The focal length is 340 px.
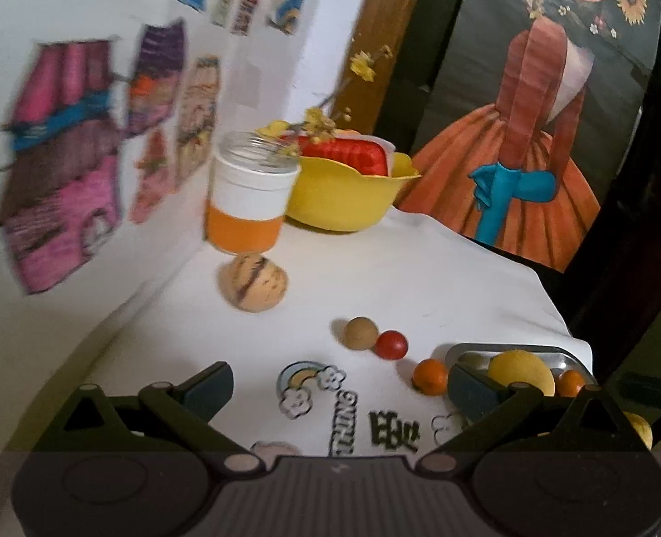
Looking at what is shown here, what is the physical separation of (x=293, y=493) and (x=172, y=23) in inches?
8.23

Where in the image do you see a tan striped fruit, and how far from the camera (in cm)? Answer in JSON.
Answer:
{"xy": [254, 282], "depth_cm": 24.3}

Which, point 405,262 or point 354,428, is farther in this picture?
point 405,262

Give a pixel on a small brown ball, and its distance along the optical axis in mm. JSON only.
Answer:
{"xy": [360, 332], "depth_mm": 255}

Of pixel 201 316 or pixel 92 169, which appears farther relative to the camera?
pixel 201 316

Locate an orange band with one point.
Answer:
(244,232)

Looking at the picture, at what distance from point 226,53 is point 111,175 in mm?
160

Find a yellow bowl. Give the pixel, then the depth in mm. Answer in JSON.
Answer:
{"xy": [341, 196], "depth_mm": 364}

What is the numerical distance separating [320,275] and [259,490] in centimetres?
29.2

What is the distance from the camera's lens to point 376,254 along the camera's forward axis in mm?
409

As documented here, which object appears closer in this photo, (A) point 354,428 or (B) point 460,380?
(B) point 460,380

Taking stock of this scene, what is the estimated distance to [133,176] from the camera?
16.1cm

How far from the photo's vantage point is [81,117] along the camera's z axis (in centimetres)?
10.6

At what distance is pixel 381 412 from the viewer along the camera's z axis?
0.708 feet

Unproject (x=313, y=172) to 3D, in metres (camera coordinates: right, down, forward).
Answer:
(-0.018, -0.100, 0.342)

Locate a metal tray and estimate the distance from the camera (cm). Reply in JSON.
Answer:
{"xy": [474, 352], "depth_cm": 27.8}

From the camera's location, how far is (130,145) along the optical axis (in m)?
0.148

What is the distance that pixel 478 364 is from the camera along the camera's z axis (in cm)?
27.7

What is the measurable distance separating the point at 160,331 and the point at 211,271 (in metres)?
0.088

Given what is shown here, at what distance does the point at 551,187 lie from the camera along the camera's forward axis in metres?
0.729

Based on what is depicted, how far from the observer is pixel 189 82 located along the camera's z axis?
0.625 ft

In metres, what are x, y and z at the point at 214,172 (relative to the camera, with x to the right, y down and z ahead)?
(-0.108, -0.090, 0.292)

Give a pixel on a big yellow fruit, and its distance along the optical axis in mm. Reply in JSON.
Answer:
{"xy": [521, 371], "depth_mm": 215}
